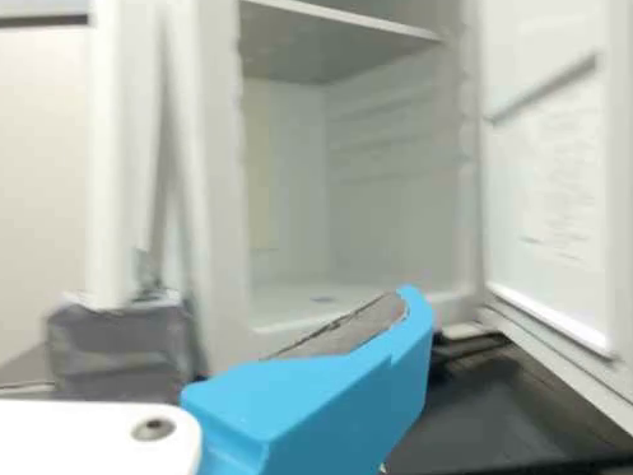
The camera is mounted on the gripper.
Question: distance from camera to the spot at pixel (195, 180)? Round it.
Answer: 18 in

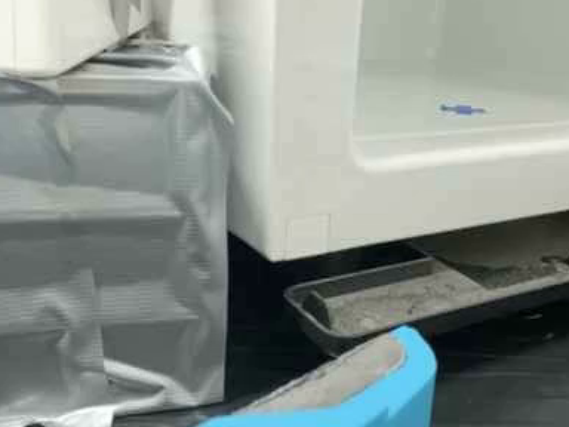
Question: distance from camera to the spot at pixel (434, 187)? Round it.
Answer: 11 in

